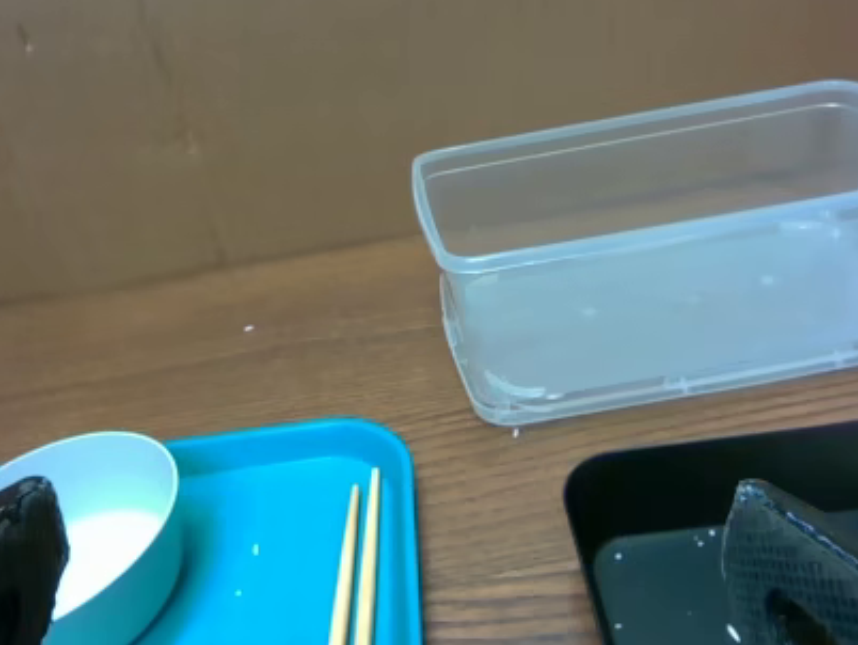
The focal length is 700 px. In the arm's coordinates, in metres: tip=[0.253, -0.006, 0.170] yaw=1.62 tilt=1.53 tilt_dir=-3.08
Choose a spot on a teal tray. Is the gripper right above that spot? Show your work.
Teal tray: at (272, 477)
Where the gripper would land: below the image
Gap right in the image: about -0.099 m
Gap up in the image: about 0.211 m
Image right, in the arm's axes = (cos(yaw), sin(yaw)) = (cos(1.62), sin(1.62)) = (-0.049, 0.999)
Image up, in the arm's axes = (-sin(yaw), cos(yaw)) = (-0.999, -0.049)
Move = gap right * image right + gap up * image up = -0.099 * (-0.049, 0.999) + 0.211 * (-0.999, -0.049) = (-0.206, -0.109) m
Target = tip + move = (0.253, -0.006) + (-0.206, -0.109) = (0.047, -0.115) m
Distance to move = sqrt((-0.206)^2 + (-0.109)^2) = 0.233 m
Lined up (within 0.02 m)? 0.233 >= 0.02, so no
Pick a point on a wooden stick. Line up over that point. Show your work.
Wooden stick: at (351, 517)
Where the gripper would land: below the image
Gap right in the image: about -0.052 m
Gap up in the image: about 0.171 m
Image right, in the arm's axes = (cos(yaw), sin(yaw)) = (cos(1.62), sin(1.62)) = (-0.049, 0.999)
Image up, in the arm's axes = (-sin(yaw), cos(yaw)) = (-0.999, -0.049)
Move = gap right * image right + gap up * image up = -0.052 * (-0.049, 0.999) + 0.171 * (-0.999, -0.049) = (-0.168, -0.060) m
Target = tip + move = (0.253, -0.006) + (-0.168, -0.060) = (0.085, -0.066) m
Distance to move = sqrt((-0.168)^2 + (-0.060)^2) = 0.178 m
Lined up already (within 0.02 m)? 0.178 >= 0.02, so no
